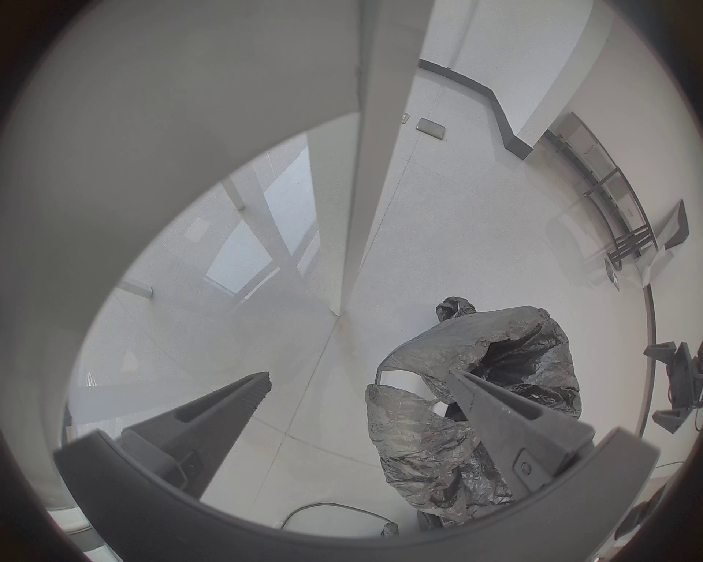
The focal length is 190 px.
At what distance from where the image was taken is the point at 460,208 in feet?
1.636

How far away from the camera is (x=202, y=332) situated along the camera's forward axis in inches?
12.91

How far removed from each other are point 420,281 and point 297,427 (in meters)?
0.397

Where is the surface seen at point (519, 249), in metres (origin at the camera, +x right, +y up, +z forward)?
(0.545, 0.107, 0.482)

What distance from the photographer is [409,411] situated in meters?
0.129

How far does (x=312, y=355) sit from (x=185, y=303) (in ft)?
1.025

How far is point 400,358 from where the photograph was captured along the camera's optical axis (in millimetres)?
166

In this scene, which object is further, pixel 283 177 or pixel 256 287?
pixel 283 177

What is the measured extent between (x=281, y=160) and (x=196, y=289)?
0.428 m

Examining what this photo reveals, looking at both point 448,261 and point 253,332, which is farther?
point 448,261

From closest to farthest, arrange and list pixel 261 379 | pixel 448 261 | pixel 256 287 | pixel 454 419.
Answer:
pixel 261 379 < pixel 454 419 < pixel 256 287 < pixel 448 261

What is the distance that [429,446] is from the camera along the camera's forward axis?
4.25 inches

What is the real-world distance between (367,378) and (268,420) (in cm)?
21.0

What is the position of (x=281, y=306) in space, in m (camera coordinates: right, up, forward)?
(-0.141, -0.049, 0.365)

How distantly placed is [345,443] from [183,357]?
0.379 meters

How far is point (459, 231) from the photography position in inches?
18.51

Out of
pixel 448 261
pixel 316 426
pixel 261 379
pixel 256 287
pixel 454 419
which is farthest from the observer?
pixel 448 261

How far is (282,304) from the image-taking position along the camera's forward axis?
1.201 ft

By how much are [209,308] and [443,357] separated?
42.9 cm

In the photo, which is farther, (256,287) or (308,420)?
(256,287)

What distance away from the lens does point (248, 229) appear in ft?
1.339

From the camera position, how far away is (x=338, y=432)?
0.303 m

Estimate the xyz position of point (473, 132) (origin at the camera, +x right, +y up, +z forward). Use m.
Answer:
(0.613, 0.753, 0.691)
